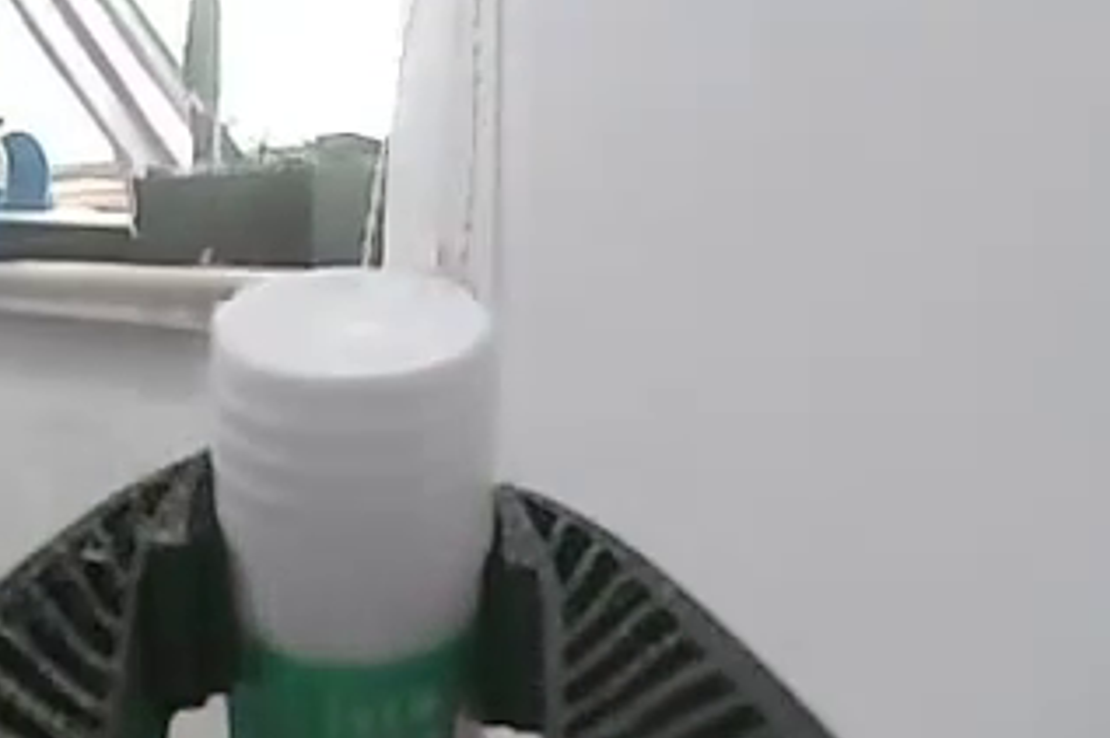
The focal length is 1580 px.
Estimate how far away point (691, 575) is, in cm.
56.7
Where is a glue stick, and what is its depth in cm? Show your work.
Pixel: (351, 372)
Edge pixels: (243, 648), (467, 648)
Size in the image = 467 - 243 = 224 px
Physical size ~ 1.7 cm
Depth = focal length * physical size / size in the image = 1580 * 1.7 / 224 = 12.0 cm
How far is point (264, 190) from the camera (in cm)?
79.8
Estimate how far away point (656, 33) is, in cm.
60.0
